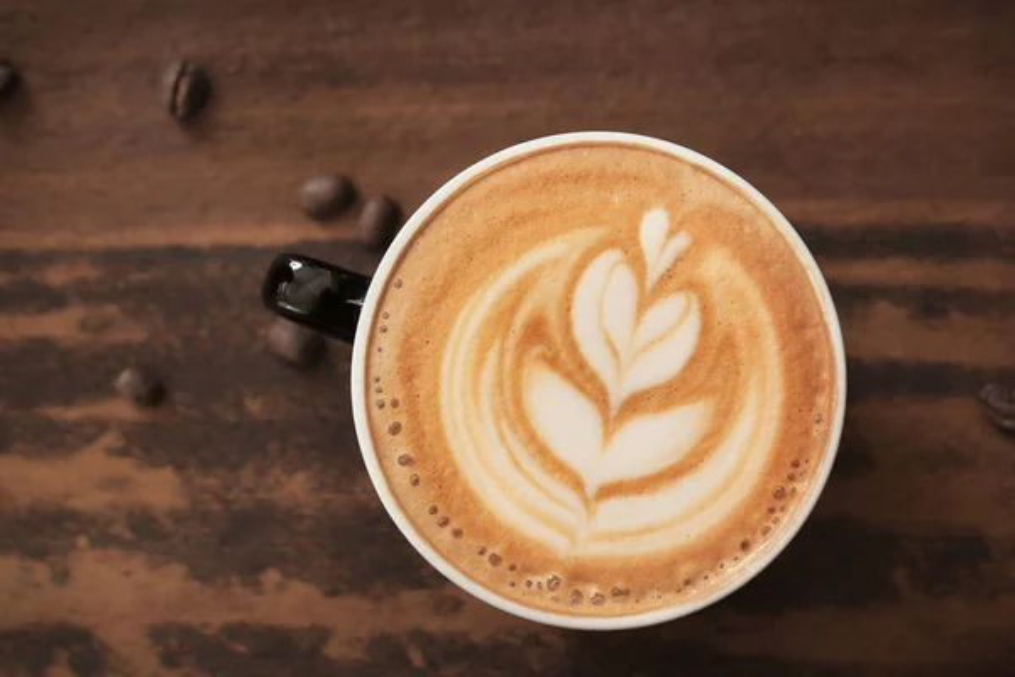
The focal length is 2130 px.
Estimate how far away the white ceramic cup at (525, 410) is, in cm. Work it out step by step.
Opposite edges: (374, 491), (819, 267)
Real span ≈ 11.1 cm
Span in the image = √((819 − 374)² + (491 − 267)²) = 498 px
Depth = focal length × real span ÷ span in the image = 2130 × 11.1 ÷ 498 = 47.5 cm
